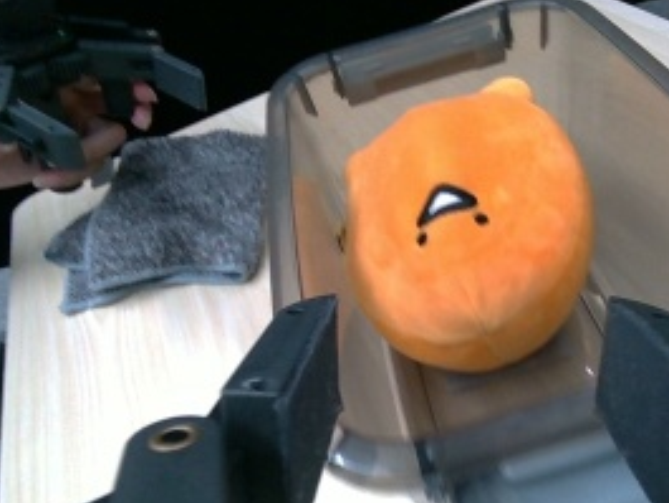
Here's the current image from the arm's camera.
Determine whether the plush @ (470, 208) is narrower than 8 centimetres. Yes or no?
No.
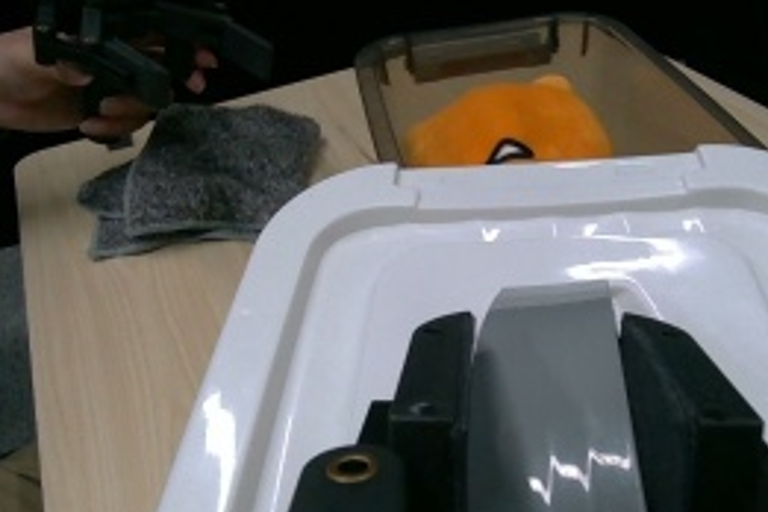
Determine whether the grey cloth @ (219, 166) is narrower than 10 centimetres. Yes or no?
No.
